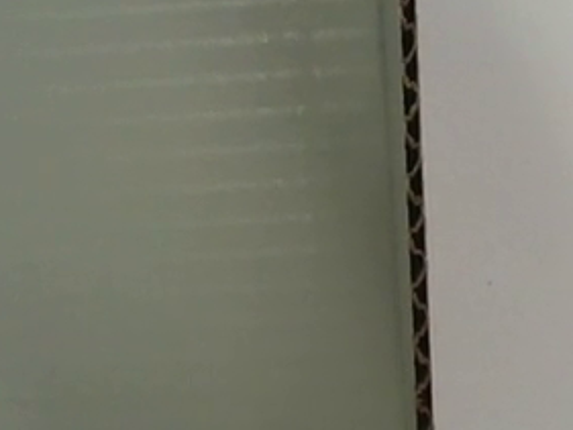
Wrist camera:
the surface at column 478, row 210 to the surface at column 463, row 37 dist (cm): 8
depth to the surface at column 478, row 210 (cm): 31
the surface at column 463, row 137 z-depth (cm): 32
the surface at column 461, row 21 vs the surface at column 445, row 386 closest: surface at column 445, row 386
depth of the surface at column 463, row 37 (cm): 33
